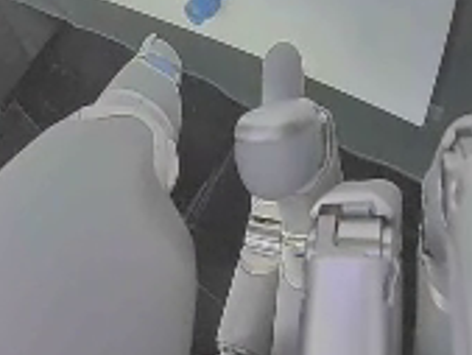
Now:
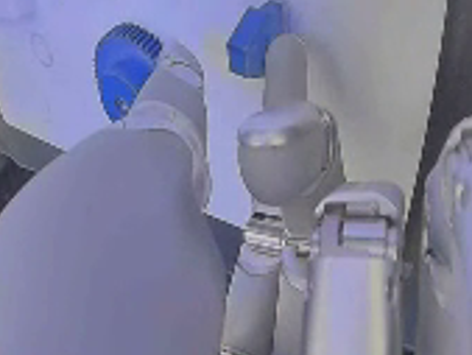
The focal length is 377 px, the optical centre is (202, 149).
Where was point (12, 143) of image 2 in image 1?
[69, 6]
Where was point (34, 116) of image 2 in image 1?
out of view
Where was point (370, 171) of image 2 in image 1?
[414, 20]
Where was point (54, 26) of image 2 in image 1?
out of view
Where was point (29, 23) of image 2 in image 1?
out of view
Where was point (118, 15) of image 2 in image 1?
out of view
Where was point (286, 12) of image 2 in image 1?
out of view
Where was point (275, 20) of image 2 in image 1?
out of view
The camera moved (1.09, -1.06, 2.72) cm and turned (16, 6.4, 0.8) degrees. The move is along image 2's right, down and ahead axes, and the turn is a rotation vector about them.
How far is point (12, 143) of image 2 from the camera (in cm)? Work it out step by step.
Same point in image 1: (69, 6)
Lens distortion: too large to triangulate
Depth by eye ≈ 40.7 cm
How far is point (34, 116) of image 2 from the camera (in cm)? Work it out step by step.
Same point in image 1: out of view, so can't triangulate
Depth by eye ≈ 31.8 cm
